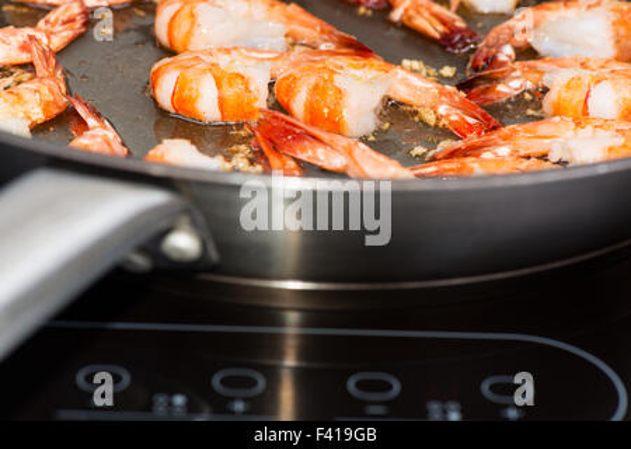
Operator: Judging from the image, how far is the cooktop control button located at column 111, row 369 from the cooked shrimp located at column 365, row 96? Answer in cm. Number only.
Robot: 15.2
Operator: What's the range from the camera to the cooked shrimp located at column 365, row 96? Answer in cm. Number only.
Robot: 46.0
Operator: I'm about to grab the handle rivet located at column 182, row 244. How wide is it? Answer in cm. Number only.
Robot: 1.1
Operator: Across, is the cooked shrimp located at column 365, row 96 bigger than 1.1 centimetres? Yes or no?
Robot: Yes.
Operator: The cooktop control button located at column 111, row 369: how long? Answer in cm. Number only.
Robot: 1.5
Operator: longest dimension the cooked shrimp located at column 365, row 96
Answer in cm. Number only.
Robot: 7.9
